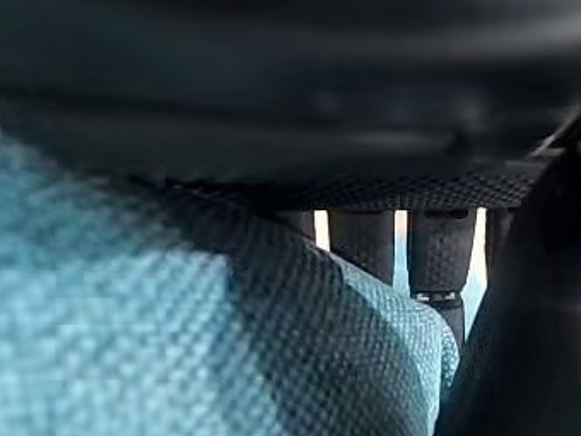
Depth to pixel (557, 418), please.
A: 9.8 centimetres B: 6.2 centimetres C: 3.9 centimetres D: 2.5 centimetres
B: 6.2 centimetres
Compute the norm of the vector from pixel (67, 382) to pixel (164, 418).
A: 2.2 centimetres B: 1.2 centimetres C: 7.5 centimetres D: 4.1 centimetres
B: 1.2 centimetres
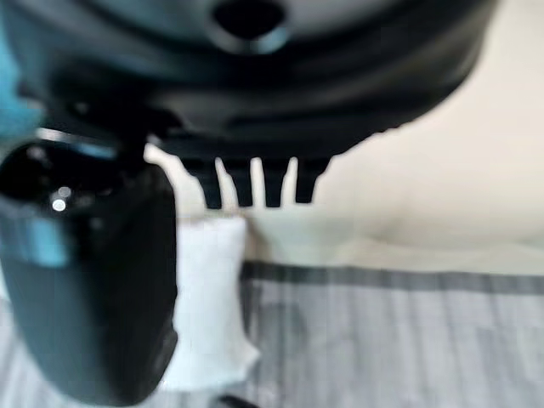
Depth to pixel (93, 249), please.
A: 23.9 centimetres B: 7.7 centimetres C: 13.5 centimetres D: 42.2 centimetres
B: 7.7 centimetres
Compute the norm of the vector from pixel (437, 38) to pixel (177, 102).
A: 2.6 centimetres B: 5.4 centimetres
B: 5.4 centimetres
